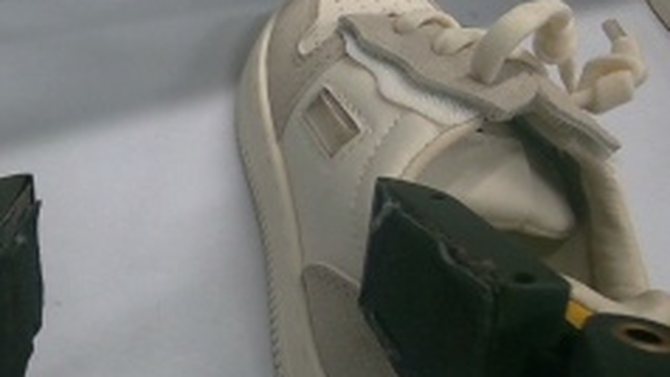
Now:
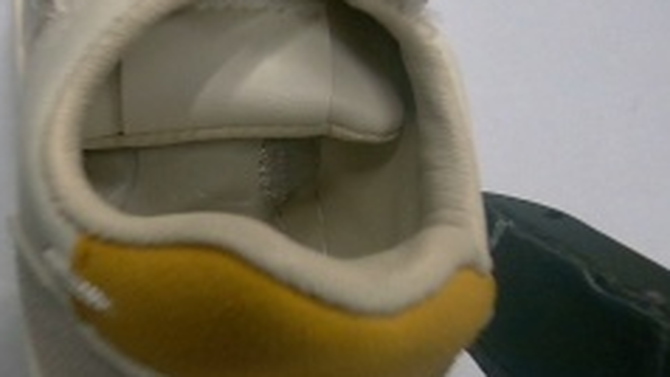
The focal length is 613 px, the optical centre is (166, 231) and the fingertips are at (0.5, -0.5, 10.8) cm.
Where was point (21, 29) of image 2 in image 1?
[271, 130]
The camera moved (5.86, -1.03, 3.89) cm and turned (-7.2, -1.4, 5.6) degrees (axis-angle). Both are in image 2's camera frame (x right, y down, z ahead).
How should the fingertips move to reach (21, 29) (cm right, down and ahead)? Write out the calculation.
Same point in image 1: (271, 130)
Lens distortion: small
Corrected for the turn = (271, 130) rotated by (7.2, 1.4, -5.6) degrees = (275, 37)
Disparity in x = 275 - 21 = 254 px
Pixels from centre = 275 - 166 = 109 px
Depth = (focal length · move right - pixels from centre · move ahead) / disparity = (613 · 5.86 - 109 · 3.89) / 254 = (3592.18 - 424.01) / 254 = 3168.17 / 254 = 12.5 cm
Right of the camera = (x - centre x) · depth / focal length = (21 - 166) · 12.5 / 613 = -3.0 cm
Down from the camera = (y - centre y) · depth / focal length = (29 - 231) · 12.5 / 613 = -4.1 cm
Offset = (right, down, depth) - fingertips = (-3.0, -4.1, 12.5) - (0.5, -0.5, 10.8) = (-3.5, -3.6, 1.7) cm
If I closed now, would that point be between the fingertips? no
